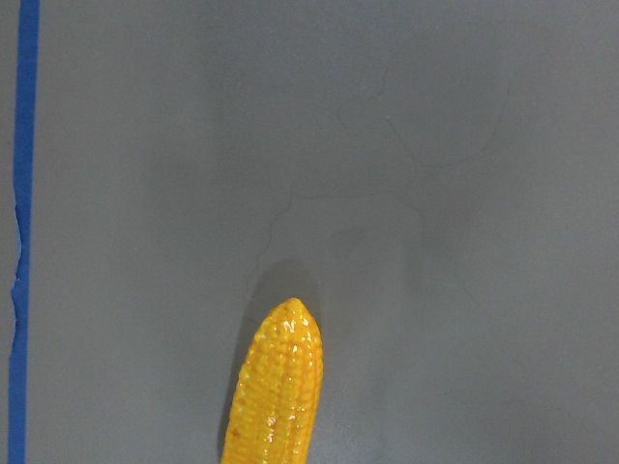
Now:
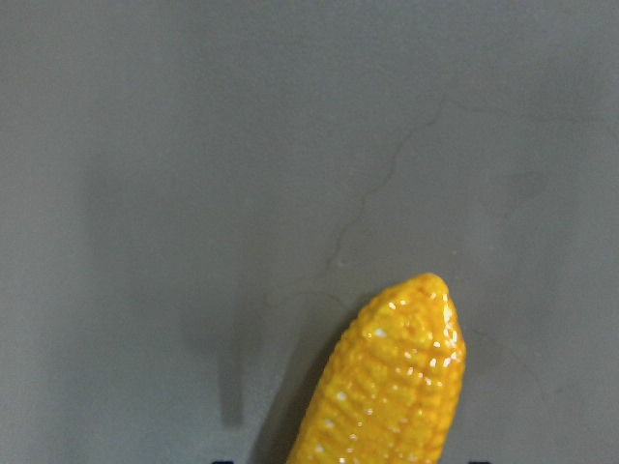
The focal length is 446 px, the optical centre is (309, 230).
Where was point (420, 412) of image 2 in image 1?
[289, 378]
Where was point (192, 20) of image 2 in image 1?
[143, 176]
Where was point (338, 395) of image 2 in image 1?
[245, 375]
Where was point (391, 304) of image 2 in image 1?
[270, 318]
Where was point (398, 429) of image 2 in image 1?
[279, 390]
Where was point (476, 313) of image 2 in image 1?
[341, 319]
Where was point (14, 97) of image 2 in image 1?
[53, 231]
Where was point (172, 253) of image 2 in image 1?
[150, 306]
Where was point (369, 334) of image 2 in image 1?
[257, 338]
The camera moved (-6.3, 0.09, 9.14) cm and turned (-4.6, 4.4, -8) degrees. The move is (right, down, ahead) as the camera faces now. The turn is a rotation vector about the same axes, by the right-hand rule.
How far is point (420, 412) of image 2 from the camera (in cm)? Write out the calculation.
In image 1: (289, 378)
Lens distortion: small
Without the rotation = (289, 378) rotated by (4.6, -4.4, 8) degrees = (238, 334)
Shift in x = 238 - 420 = -182 px
Pixels from centre = 238 - 309 = -71 px
Depth = (focal length * move right - pixels from centre * move ahead) / shift = (446 * (-6.3) - (-71) * 9.14) / (-182) = (-2809.8 - (-648.94)) / (-182) = -2160.86 / (-182) = 11.9 cm
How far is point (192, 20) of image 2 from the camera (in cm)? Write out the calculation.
In image 1: (143, 176)
Lens distortion: small
Without the rotation = (143, 176) rotated by (4.6, -4.4, 8) degrees = (112, 111)
Shift in y = 111 - 20 = 91 px
Pixels from centre = 111 - 230 = -119 px
Depth = (focal length * move down - pixels from centre * move ahead) / shift = (446 * 0.09 - (-119) * 9.14) / 91 = (40.14 - (-1087.66)) / 91 = 1127.8 / 91 = 12.4 cm
